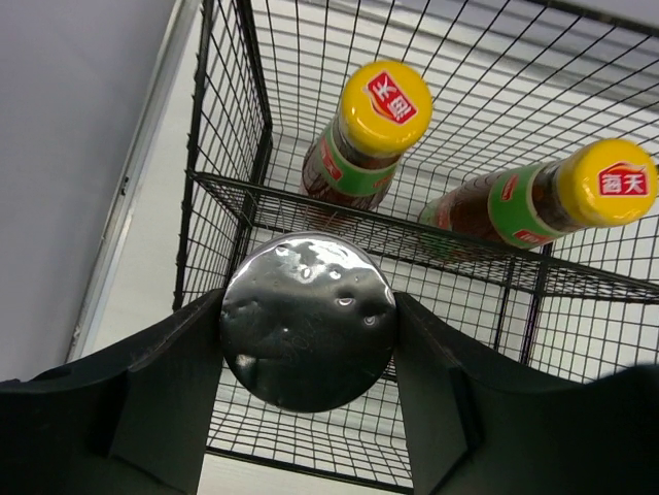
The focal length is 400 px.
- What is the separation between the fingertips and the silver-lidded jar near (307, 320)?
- 2.5 centimeters in a straight line.
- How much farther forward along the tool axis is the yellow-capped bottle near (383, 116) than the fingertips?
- 4.3 centimeters more.
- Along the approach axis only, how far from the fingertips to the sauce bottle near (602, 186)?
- About 3.0 centimeters, forward only.
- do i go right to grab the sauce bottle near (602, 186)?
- yes
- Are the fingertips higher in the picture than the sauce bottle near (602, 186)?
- No.
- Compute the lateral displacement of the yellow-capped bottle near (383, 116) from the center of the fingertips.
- 2.5 centimeters right, roughly.
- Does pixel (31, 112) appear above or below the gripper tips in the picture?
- Pixel (31, 112) appears above the gripper tips in the picture.
